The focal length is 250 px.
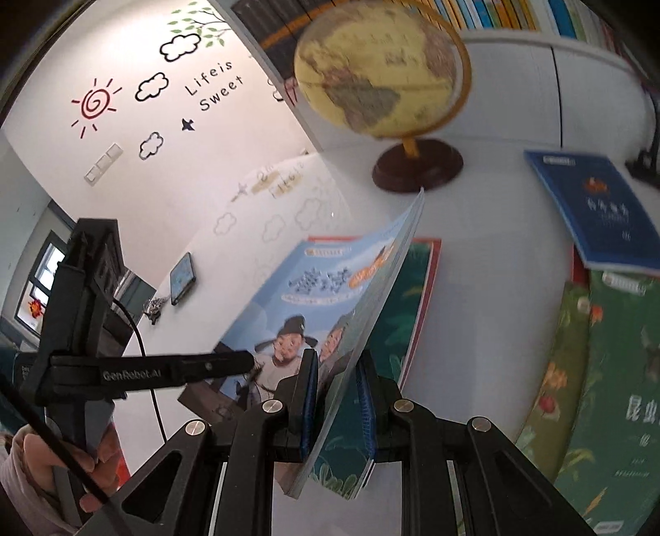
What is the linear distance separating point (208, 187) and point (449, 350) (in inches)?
60.20

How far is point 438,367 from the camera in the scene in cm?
17.9

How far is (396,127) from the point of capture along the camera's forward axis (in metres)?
0.223

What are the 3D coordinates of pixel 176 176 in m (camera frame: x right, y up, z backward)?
(-0.884, 0.653, -1.129)

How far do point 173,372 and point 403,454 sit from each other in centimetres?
10.9

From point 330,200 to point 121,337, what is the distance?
1.456m

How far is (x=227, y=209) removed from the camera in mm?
578

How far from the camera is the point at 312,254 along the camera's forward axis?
0.853 feet

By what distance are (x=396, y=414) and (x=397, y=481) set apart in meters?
0.123

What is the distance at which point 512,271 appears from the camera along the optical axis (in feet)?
0.614

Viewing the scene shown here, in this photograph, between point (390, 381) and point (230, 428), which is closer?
point (230, 428)

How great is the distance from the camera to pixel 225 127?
1.244 meters

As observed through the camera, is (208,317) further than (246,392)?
Yes

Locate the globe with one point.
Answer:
(383, 66)

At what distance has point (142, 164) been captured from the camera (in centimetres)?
95.9

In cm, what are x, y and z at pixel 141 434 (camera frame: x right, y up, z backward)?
(-31.6, -23.6, -27.9)

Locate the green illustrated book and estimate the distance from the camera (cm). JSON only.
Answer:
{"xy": [406, 297], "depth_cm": 20.3}

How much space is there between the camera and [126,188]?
3.059ft

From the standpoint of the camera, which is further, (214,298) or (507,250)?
(214,298)
